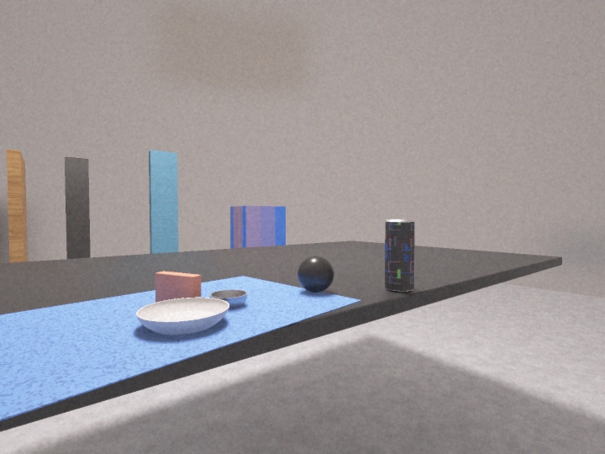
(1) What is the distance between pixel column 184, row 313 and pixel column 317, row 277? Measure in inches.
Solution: 8.8
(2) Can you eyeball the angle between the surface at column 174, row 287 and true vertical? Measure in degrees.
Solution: 0
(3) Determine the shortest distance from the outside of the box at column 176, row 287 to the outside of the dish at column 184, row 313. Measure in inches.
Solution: 0.3
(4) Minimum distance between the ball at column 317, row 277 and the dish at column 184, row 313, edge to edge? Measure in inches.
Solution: 6.4
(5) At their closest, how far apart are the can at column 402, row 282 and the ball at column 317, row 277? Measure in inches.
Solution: 3.9
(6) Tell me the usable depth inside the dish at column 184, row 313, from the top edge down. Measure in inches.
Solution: 0.6
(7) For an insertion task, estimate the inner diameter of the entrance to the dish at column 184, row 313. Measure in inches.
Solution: 4.2
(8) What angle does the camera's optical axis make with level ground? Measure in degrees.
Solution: 2
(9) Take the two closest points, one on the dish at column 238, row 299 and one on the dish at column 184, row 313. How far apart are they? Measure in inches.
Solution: 0.5
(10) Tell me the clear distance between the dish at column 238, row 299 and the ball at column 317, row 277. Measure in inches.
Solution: 4.1
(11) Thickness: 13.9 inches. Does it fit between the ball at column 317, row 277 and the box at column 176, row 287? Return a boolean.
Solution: False
